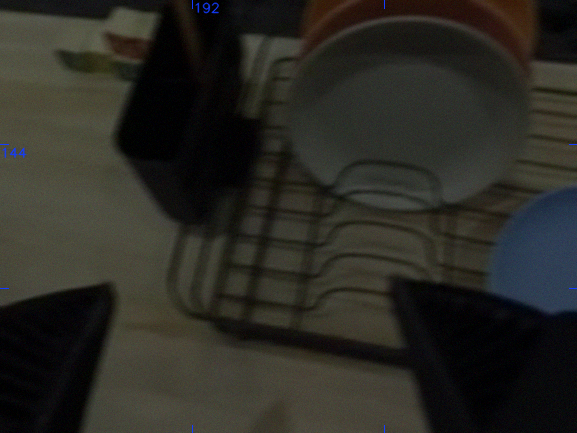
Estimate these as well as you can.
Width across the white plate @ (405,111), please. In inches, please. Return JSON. {"answer_in": 6.8}
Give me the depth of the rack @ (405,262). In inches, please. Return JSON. {"answer_in": 19.7}
